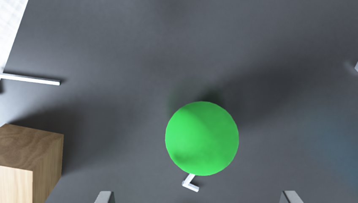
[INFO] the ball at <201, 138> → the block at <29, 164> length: 9.6 cm
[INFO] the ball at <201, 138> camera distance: 11.3 cm
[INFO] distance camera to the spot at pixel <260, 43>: 13.5 cm
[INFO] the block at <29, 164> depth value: 12.4 cm
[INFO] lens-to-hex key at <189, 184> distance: 17.2 cm
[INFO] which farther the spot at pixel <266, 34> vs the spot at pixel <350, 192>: the spot at pixel <350, 192>
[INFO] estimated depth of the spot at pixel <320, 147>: 16.5 cm
